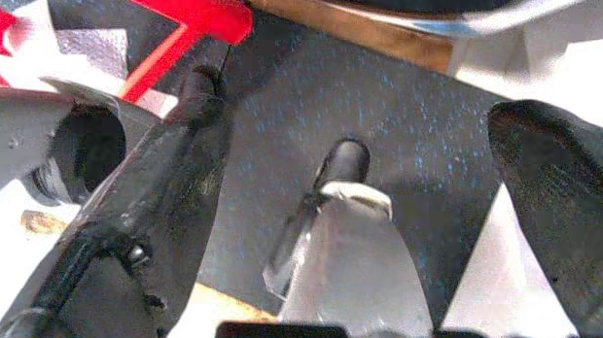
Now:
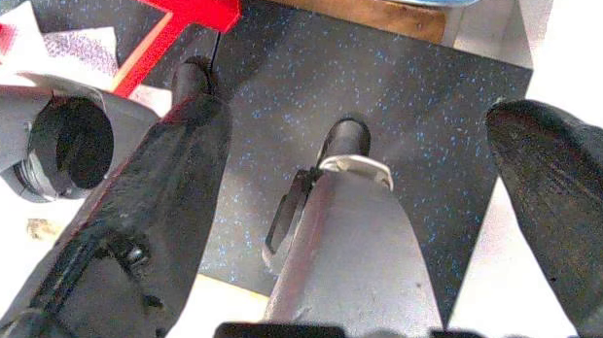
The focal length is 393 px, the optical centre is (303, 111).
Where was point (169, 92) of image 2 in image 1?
[176, 99]
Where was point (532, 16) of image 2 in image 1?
[537, 56]
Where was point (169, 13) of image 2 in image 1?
[182, 23]
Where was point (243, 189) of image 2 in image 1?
[243, 199]
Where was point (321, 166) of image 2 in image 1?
[324, 190]
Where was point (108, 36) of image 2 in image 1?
[120, 37]
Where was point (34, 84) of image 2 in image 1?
[56, 90]
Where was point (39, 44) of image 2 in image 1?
[51, 39]
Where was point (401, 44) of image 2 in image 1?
[406, 70]
